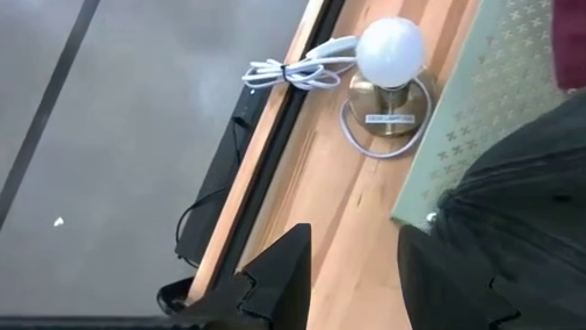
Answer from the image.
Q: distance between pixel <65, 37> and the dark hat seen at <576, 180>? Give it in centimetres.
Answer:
186.3cm.
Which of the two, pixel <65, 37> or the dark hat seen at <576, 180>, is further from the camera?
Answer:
Pixel <65, 37>.
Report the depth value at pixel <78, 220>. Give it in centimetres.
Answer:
147.8cm.
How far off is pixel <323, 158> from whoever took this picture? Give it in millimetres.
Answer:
446mm.
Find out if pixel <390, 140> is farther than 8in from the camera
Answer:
Yep.
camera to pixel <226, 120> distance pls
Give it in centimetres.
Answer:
138.5cm.
